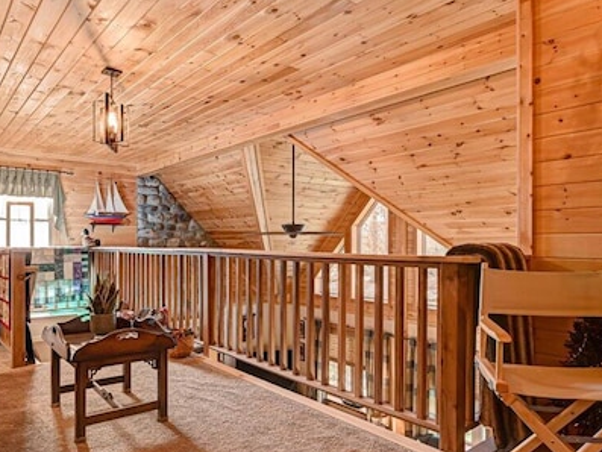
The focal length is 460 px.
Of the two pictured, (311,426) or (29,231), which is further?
(29,231)

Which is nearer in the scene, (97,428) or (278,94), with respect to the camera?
(97,428)

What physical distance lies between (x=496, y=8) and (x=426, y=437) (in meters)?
3.39

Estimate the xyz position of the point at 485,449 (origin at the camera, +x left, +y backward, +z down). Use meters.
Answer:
(-0.89, -2.14, 1.07)

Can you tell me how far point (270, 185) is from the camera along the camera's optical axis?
5937mm

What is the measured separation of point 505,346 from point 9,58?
357cm

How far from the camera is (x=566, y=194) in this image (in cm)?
224

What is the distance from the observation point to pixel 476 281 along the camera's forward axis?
2.14m

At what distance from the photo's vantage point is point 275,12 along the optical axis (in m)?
2.64

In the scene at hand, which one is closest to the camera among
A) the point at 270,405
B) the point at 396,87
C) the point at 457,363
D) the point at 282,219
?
the point at 457,363

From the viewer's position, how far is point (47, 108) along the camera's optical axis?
4.43m

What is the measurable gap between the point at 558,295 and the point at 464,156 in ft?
6.45

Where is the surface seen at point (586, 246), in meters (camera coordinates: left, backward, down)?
(-1.38, -2.17, 0.10)

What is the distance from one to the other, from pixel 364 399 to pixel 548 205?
1446mm

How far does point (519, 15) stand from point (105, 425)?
3079mm

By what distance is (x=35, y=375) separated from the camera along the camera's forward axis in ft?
11.2

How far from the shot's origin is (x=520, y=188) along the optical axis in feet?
7.89

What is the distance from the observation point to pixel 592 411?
6.70 feet

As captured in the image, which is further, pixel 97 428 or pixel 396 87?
pixel 396 87

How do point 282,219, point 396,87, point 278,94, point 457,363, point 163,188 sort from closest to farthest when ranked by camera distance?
point 457,363, point 396,87, point 278,94, point 282,219, point 163,188

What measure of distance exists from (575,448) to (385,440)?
0.85m

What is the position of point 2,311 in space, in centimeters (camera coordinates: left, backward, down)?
(271, -430, 78)

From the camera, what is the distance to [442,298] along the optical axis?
2.13 metres
